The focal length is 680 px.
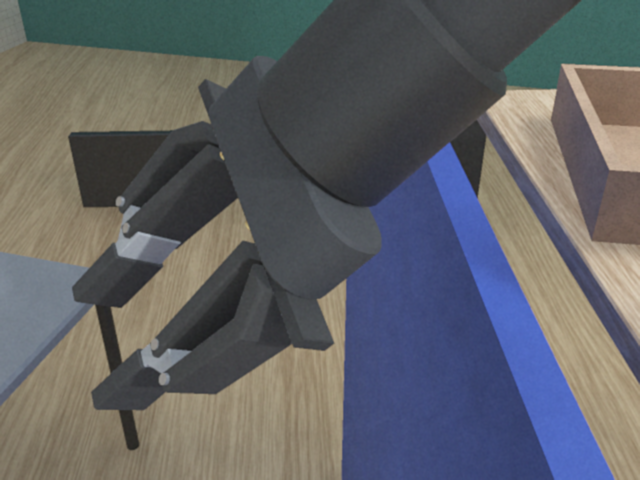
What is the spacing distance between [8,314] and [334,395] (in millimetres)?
781

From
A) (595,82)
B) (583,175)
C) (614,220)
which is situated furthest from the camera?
(595,82)

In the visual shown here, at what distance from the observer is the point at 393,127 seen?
0.207m

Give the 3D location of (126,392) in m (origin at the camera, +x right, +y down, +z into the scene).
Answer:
(-0.080, 0.063, 0.281)

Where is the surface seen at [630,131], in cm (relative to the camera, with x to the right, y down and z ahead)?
(39.0, -13.6, 85.3)

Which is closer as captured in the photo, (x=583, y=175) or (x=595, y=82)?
(x=583, y=175)

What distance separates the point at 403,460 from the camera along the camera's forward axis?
0.559 m

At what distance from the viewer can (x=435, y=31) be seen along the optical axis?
19.2 centimetres

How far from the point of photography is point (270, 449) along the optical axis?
1.503 metres

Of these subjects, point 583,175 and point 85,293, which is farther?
point 583,175

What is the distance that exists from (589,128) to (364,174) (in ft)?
1.771

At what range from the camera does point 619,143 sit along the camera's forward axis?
822mm

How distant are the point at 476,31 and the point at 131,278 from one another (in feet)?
0.632

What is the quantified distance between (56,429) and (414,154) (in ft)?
5.076

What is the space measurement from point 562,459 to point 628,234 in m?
0.455

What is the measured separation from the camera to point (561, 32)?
3285mm

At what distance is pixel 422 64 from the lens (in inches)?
7.69

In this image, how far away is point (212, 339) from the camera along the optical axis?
0.794 feet

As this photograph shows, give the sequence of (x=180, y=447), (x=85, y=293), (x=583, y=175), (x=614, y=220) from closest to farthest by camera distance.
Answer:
(x=85, y=293) → (x=614, y=220) → (x=583, y=175) → (x=180, y=447)

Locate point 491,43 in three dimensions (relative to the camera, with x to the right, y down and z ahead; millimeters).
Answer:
(50, -58, 199)

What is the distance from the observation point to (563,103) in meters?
0.819

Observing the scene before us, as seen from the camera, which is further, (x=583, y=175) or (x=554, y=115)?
(x=554, y=115)

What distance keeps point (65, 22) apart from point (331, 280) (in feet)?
14.049
